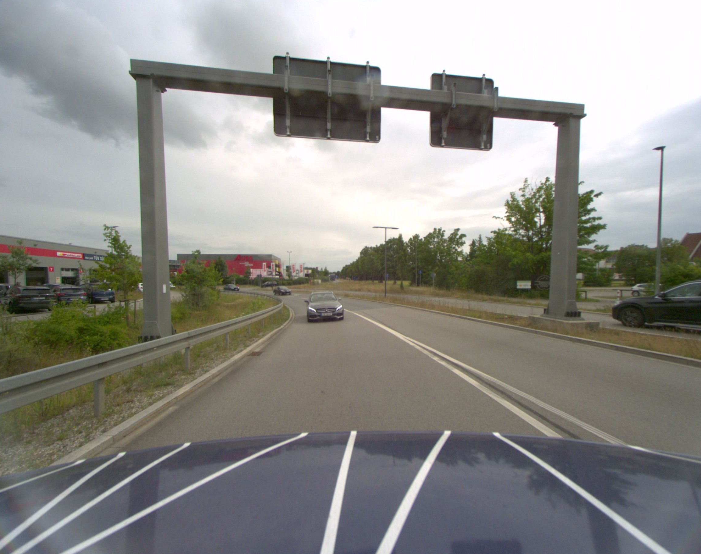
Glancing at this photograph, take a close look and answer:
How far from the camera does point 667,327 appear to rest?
8.04m

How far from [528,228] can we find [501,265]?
12.4 feet

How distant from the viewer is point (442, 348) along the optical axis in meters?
7.30

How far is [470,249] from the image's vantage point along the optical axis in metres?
62.1

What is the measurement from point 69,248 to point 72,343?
4147cm

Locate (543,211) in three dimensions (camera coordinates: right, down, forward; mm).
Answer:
(15847, -5260, 22833)

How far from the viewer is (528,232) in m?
24.1

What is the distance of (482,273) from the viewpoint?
2775 cm

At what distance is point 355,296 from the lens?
107ft

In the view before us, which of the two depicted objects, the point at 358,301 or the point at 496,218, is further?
the point at 358,301

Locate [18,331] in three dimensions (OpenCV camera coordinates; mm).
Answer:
(-12824, 2142, 10834)

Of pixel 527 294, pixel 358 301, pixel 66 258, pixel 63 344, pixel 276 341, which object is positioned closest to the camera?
pixel 276 341

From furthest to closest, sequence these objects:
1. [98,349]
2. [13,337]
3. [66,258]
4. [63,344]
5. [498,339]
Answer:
1. [66,258]
2. [98,349]
3. [63,344]
4. [13,337]
5. [498,339]

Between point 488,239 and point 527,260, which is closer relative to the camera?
point 527,260

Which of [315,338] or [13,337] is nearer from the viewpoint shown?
[315,338]

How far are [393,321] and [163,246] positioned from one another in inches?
367

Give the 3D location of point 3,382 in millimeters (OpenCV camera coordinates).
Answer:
(-11757, 3609, 9402)

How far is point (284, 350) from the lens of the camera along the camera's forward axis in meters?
7.93

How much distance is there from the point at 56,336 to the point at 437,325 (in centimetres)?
1650

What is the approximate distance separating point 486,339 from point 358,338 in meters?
3.97

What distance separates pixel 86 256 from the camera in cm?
4537

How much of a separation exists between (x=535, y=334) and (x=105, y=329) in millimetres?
18905

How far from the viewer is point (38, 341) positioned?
12.3 metres
